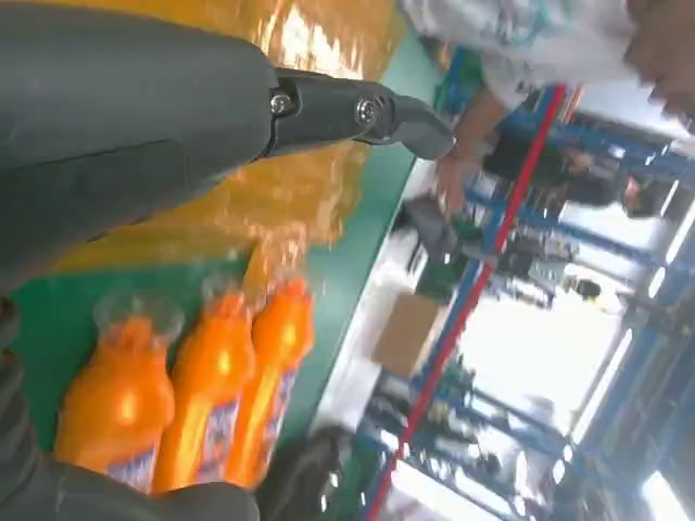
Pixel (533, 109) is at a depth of 1942 millimeters.
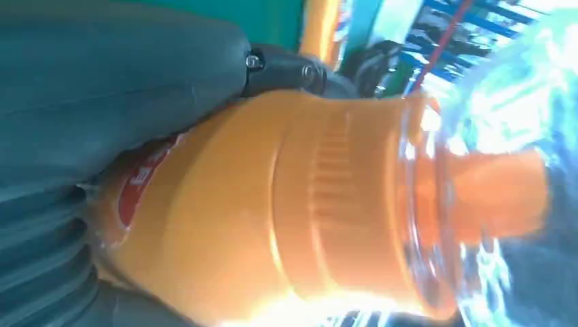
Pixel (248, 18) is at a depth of 363 millimeters.
